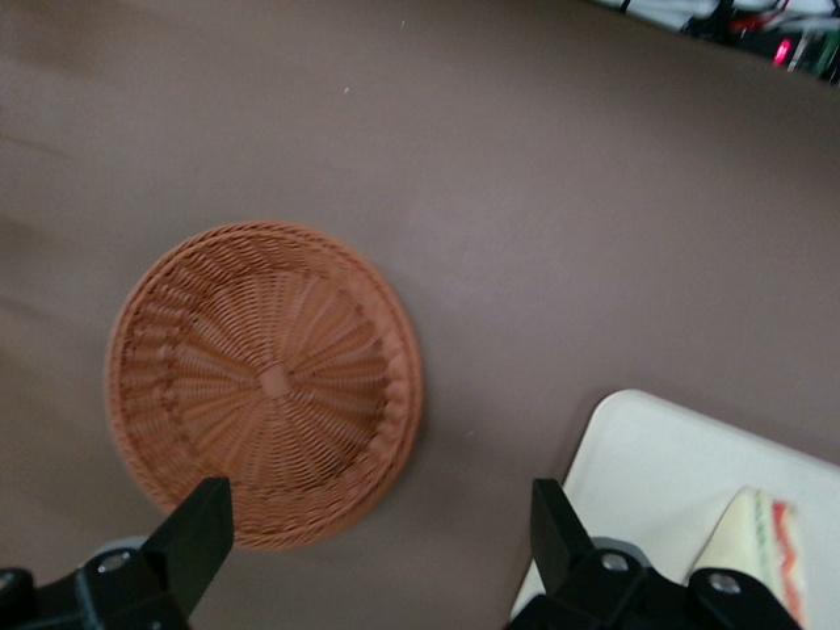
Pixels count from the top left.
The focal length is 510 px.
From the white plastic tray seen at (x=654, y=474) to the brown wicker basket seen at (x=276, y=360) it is 37.4cm.
